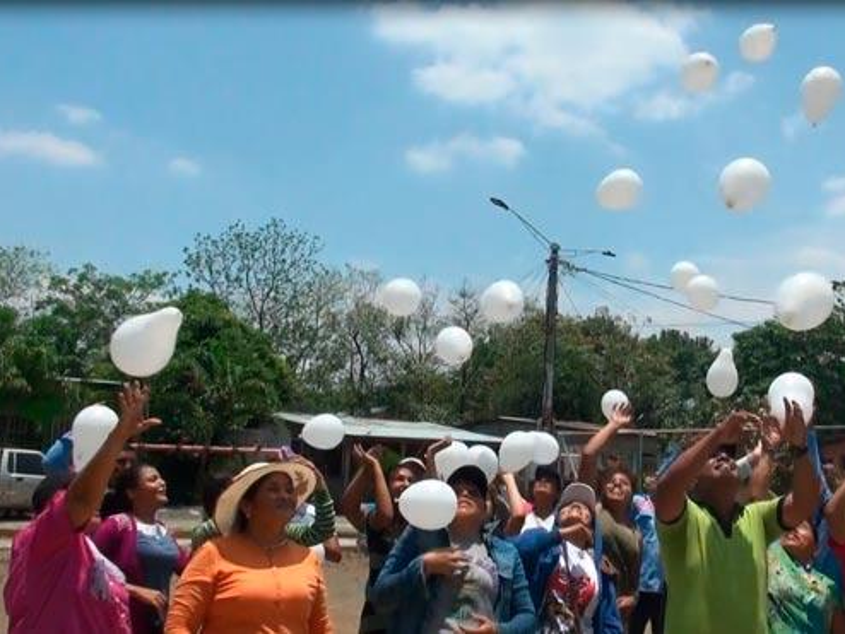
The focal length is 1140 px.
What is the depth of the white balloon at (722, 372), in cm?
670.7
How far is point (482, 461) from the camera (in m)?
5.963
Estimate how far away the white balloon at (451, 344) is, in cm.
673.4
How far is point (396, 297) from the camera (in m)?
6.602
